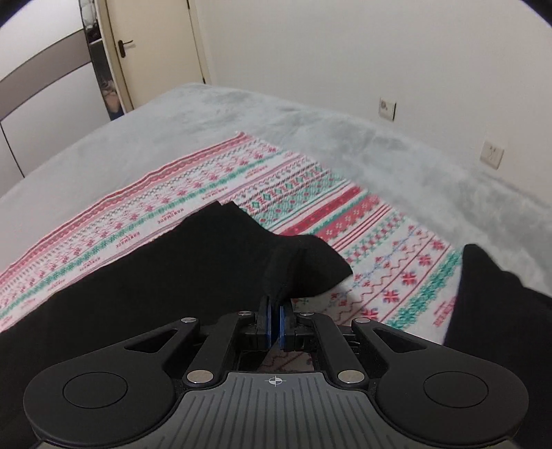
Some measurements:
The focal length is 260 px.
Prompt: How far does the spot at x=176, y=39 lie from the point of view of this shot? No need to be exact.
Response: I'd estimate 170cm.

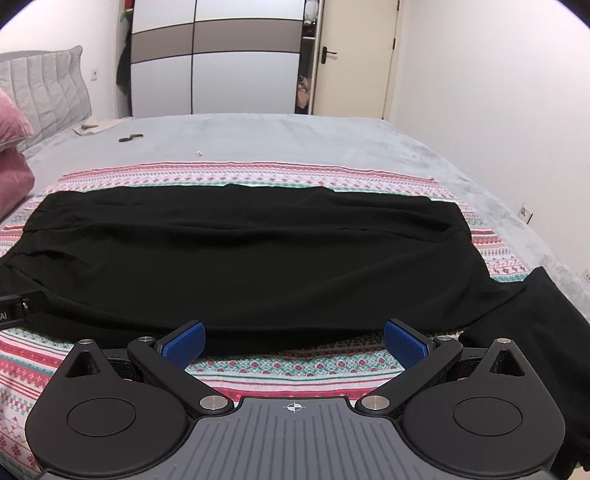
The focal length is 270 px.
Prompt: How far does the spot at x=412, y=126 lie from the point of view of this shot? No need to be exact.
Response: I'd estimate 210cm.

